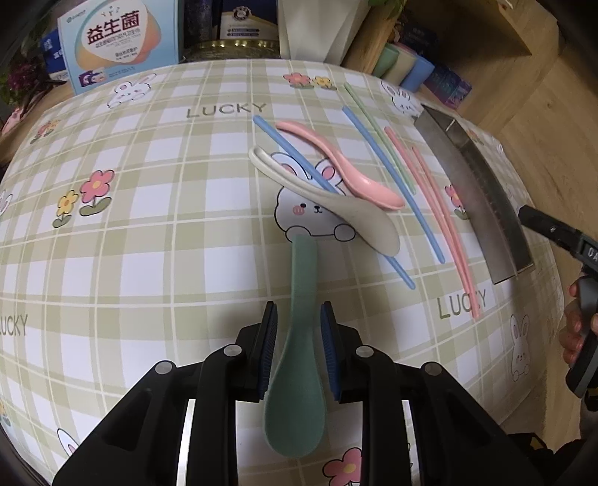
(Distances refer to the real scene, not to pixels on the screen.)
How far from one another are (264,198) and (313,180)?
0.048m

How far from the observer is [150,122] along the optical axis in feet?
0.624

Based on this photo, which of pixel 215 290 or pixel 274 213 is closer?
pixel 215 290

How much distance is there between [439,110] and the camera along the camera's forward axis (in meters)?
0.385

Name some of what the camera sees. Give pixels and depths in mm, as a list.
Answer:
- pink spoon (348, 175): 190 mm
- blue chopstick (396, 263): 176 mm
- table (150, 231): 146 mm
- beige spoon (336, 209): 174 mm
- green spoon (299, 359): 122 mm

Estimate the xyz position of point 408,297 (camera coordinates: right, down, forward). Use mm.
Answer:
(91, 40, 169)

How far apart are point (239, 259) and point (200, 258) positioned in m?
0.027

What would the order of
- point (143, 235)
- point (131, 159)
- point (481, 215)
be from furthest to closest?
point (481, 215) > point (131, 159) > point (143, 235)

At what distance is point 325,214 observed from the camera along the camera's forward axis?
0.603 ft

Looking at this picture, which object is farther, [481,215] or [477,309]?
[481,215]

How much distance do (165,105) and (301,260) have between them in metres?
0.249

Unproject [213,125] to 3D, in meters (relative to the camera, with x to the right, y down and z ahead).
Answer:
(-0.087, -0.128, 0.203)

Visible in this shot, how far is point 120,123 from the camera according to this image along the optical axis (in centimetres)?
18.3

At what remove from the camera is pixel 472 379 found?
0.150 meters

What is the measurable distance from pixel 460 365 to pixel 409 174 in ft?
0.697

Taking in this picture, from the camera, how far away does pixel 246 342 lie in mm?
84

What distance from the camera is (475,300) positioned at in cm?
17.8

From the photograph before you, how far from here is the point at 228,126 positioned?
205 millimetres
